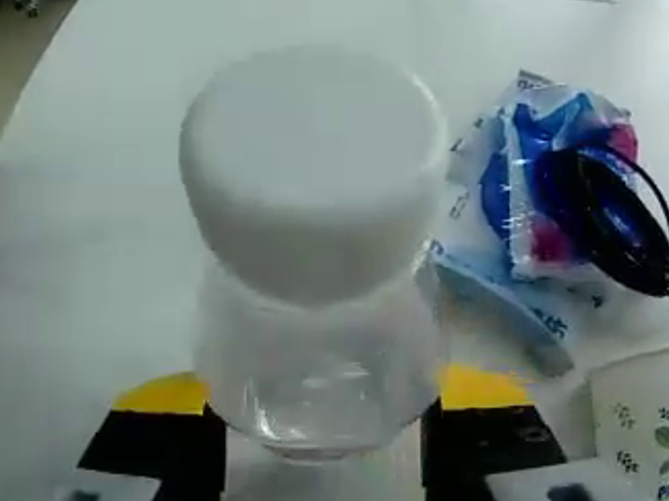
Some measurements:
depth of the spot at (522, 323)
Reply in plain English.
From the lens, the spot at (522, 323) is about 20.0 cm away.

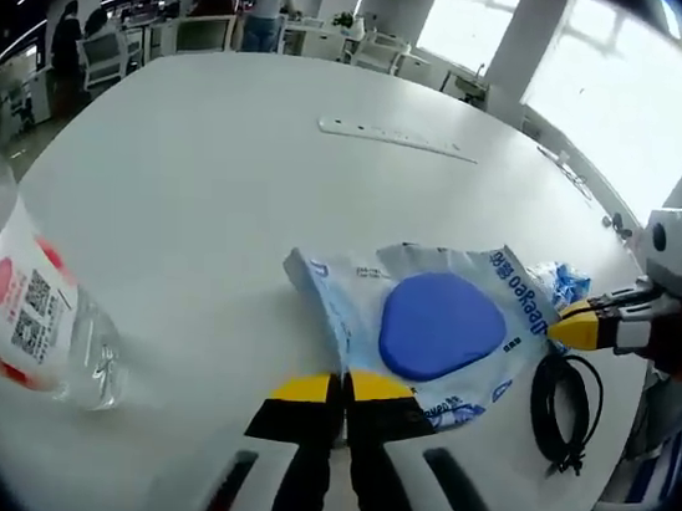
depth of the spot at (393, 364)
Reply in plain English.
From the lens, the spot at (393, 364) is about 13.7 cm away.

